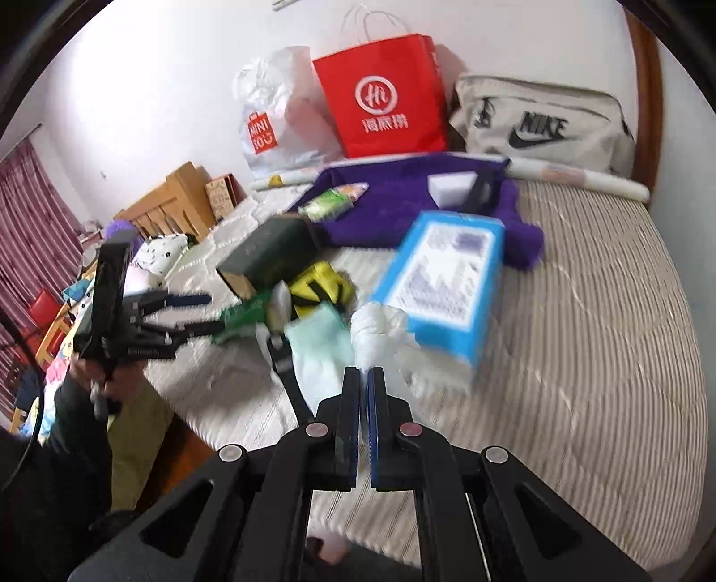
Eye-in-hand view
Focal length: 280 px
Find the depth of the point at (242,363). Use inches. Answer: 11.2
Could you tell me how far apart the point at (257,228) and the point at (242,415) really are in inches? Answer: 9.6
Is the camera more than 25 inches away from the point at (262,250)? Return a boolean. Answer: false
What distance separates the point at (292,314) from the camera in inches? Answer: 10.3
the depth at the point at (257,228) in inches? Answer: 13.8
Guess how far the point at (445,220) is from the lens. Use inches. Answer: 10.0
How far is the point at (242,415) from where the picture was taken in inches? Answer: 9.5
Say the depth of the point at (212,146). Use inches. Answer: 30.6
